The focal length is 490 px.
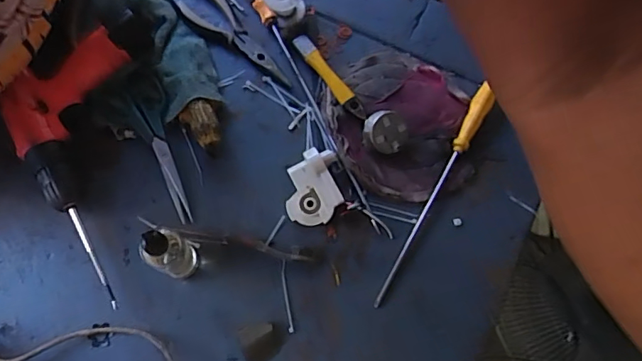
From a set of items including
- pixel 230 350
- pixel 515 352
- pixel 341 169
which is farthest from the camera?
pixel 515 352

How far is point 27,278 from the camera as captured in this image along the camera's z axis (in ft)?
1.746

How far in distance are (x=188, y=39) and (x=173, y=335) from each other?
35.5 cm

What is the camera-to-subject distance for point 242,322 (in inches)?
20.65

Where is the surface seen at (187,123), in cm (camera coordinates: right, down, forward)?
(-16.1, -6.9, 58.2)

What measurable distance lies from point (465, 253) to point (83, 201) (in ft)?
1.451

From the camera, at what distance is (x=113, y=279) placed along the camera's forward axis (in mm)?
534

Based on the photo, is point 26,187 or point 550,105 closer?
point 550,105

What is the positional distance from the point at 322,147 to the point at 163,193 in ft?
0.635

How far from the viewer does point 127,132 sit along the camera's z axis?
57.5cm

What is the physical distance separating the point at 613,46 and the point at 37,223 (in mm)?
571

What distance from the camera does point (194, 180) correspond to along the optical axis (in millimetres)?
571

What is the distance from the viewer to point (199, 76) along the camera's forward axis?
586 millimetres

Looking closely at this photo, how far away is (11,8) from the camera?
0.465 m

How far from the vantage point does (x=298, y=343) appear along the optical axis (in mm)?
525

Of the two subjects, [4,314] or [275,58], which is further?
[275,58]

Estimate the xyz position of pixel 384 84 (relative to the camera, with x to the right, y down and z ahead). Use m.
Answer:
(0.078, -0.120, 0.615)

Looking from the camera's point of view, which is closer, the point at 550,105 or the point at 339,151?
the point at 550,105

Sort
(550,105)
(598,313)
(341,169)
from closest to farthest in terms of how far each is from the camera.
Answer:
(550,105) < (341,169) < (598,313)

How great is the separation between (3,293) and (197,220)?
0.225m

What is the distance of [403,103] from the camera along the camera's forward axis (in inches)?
23.58

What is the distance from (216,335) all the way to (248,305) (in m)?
0.046

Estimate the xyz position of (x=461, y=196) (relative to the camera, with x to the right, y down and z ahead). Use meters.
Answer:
(0.162, 0.019, 0.580)
